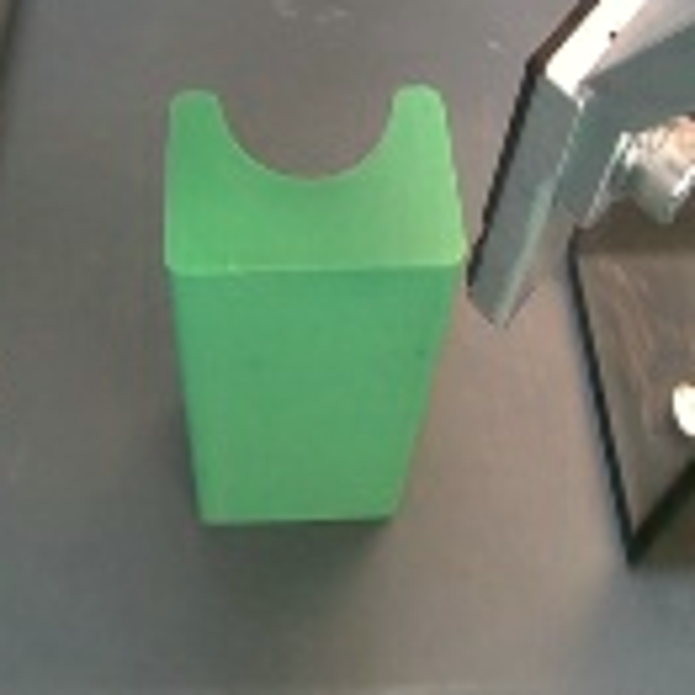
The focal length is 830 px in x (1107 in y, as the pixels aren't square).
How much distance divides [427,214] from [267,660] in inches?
4.40

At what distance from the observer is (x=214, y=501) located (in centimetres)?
23.3

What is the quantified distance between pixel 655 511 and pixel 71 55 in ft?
0.76

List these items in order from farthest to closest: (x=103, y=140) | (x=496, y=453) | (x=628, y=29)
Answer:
1. (x=103, y=140)
2. (x=496, y=453)
3. (x=628, y=29)

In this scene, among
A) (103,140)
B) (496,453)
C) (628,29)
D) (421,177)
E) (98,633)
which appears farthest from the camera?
(103,140)

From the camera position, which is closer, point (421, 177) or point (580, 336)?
point (421, 177)

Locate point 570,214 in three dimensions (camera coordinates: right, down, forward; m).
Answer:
(0.031, -0.014, 0.119)

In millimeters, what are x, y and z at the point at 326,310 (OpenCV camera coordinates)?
(-5, -6, 171)

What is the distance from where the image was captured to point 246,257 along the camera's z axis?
0.526ft

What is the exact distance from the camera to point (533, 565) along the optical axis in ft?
0.82

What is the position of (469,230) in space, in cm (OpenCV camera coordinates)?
(4.2, -3.1, 29.2)

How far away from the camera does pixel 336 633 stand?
0.24 meters

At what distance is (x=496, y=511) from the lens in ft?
0.84

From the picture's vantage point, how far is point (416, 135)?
0.18m

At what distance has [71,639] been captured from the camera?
0.23 meters

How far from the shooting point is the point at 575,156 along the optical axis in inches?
4.40

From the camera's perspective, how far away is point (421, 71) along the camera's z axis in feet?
1.05

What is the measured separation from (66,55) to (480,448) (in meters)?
0.19

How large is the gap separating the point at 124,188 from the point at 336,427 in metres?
0.12

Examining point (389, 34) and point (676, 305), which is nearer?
point (676, 305)

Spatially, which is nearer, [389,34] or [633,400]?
[633,400]

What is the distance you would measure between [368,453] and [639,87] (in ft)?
0.42

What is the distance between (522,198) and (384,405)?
8.7 cm
